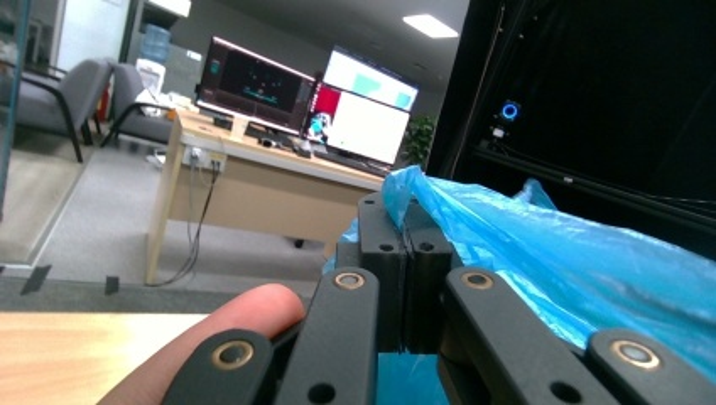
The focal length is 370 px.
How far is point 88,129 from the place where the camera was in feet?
10.378

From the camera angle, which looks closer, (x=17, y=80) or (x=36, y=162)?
(x=17, y=80)

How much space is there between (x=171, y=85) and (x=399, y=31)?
297.8 cm

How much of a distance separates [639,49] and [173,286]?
205.4 cm

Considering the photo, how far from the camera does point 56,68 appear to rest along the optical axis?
3574mm

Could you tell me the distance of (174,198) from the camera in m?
1.576

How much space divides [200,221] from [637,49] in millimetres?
1771

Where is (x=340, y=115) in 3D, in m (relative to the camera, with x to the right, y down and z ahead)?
(-0.107, -0.529, 2.231)

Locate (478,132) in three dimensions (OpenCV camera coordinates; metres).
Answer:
(0.532, -0.309, 1.612)

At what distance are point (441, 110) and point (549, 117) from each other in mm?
447

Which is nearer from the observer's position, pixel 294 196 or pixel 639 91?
pixel 639 91

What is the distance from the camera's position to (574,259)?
102 mm

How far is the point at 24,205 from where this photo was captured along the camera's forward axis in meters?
1.914

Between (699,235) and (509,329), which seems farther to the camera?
(699,235)

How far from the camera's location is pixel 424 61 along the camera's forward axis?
506.5 centimetres

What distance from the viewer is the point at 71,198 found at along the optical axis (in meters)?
2.164

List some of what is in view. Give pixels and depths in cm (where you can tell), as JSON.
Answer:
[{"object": "bag", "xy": [549, 260], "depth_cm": 10.2}, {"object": "film", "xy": [482, 216]}]

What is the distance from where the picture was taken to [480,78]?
159.1cm
